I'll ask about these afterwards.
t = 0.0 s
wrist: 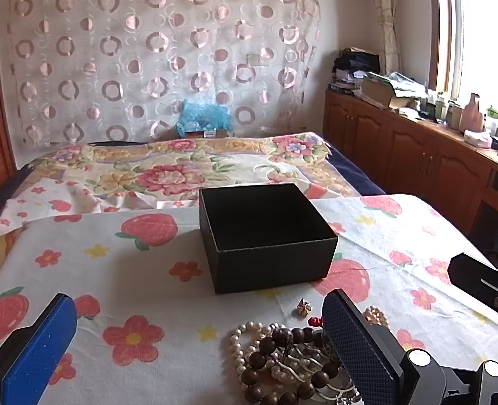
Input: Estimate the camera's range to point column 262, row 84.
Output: 2.130 meters
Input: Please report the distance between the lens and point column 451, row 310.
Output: 0.287 meters
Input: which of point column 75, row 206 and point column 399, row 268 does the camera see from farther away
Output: point column 75, row 206
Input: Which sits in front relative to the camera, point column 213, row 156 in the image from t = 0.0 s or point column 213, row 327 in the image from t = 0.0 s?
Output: point column 213, row 327 in the image from t = 0.0 s
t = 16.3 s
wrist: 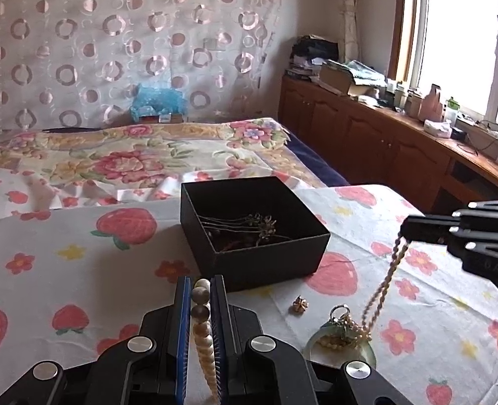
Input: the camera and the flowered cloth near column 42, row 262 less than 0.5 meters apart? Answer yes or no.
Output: yes
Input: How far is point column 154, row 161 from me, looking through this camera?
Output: 1.156 meters
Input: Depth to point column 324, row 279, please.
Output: 0.332 meters
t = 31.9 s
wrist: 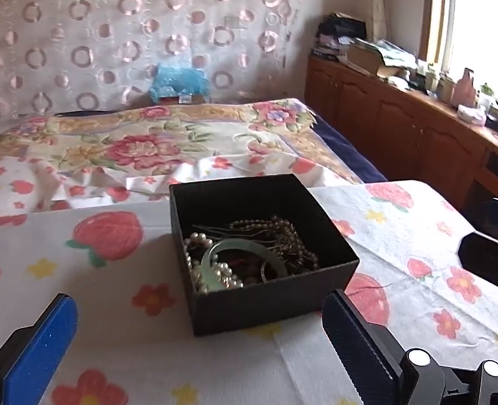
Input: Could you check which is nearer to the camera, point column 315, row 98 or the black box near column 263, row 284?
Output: the black box near column 263, row 284
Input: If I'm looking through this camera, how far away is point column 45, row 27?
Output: 1.365 meters
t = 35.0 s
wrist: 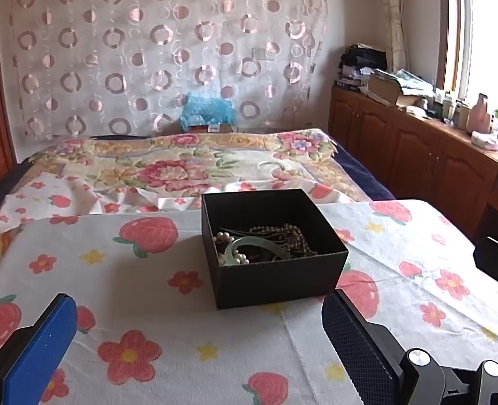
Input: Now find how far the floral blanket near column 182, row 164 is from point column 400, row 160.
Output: 1.247 meters
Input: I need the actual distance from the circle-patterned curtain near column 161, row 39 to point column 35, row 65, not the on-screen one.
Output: 0.914 meters
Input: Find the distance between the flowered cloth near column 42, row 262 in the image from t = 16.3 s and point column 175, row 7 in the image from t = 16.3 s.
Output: 2.018 meters
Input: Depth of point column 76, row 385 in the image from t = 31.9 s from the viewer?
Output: 0.161 meters
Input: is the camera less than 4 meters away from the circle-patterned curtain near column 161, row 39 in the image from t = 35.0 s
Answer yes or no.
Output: yes
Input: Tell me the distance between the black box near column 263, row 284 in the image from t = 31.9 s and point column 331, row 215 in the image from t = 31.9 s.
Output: 0.191 meters
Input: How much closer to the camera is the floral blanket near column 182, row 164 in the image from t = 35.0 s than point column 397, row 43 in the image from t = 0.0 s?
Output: 0.609 meters
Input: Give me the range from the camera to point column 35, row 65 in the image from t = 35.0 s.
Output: 1.560 meters
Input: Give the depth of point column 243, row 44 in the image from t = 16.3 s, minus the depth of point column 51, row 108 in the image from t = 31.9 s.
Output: 0.325 meters
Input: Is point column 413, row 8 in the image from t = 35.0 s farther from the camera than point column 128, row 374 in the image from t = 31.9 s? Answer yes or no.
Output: yes
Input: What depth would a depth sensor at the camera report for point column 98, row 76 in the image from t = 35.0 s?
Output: 1.764 meters
